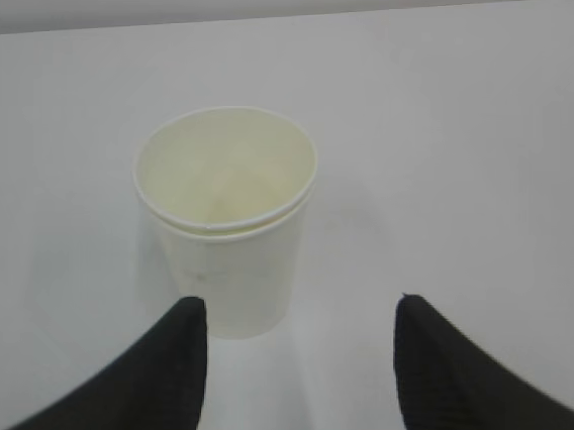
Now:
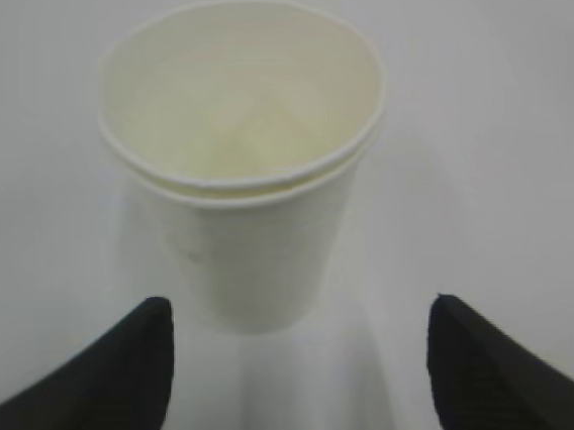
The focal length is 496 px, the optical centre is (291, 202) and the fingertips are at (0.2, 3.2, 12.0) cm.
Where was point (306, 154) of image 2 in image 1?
[268, 202]
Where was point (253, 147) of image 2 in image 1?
[232, 200]
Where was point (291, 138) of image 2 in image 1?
[258, 193]
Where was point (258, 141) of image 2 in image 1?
[235, 196]
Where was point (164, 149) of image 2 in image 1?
[174, 204]
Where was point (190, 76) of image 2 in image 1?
[190, 154]
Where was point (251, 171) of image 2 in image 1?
[231, 217]
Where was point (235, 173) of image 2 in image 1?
[221, 219]
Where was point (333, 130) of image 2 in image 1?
[284, 186]
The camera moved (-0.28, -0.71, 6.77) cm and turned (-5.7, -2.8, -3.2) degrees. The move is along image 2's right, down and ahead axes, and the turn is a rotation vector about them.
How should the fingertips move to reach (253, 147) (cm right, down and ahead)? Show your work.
Same point in image 1: (232, 200)
Lens distortion: small
With the camera's turn undone = (232, 200) rotated by (5.7, 2.8, 3.2) degrees = (258, 148)
Shift in x = 258 − 253 = 5 px, too small to triangulate
Depth ≈ 17.3 cm
Right of the camera = (x − centre x) × depth / focal length = (253 − 291) × 17.3 / 496 = -1.3 cm
Down from the camera = (y − centre y) × depth / focal length = (147 − 202) × 17.3 / 496 = -1.9 cm
From the fingertips = (right, down, depth) − fingertips = (-1.3, -1.9, 17.3) − (0.2, 3.2, 12.0) = (-1.5, -5.1, 5.3) cm
Between the fingers? no
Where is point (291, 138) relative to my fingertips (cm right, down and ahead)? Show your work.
Same point in image 1: (258, 193)
Lens distortion: small
With the camera's turn undone = (258, 193) rotated by (5.7, 2.8, 3.2) degrees = (284, 142)
Shift in x = 284 − 291 = -7 px, too small to triangulate
Depth ≈ 16.7 cm
Right of the camera = (x − centre x) × depth / focal length = (291 − 291) × 16.7 / 496 = 0.0 cm
Down from the camera = (y − centre y) × depth / focal length = (138 − 202) × 16.7 / 496 = -2.2 cm
From the fingertips = (right, down, depth) − fingertips = (0.0, -2.2, 16.7) − (0.2, 3.2, 12.0) = (-0.2, -5.4, 4.7) cm
Between the fingers? no
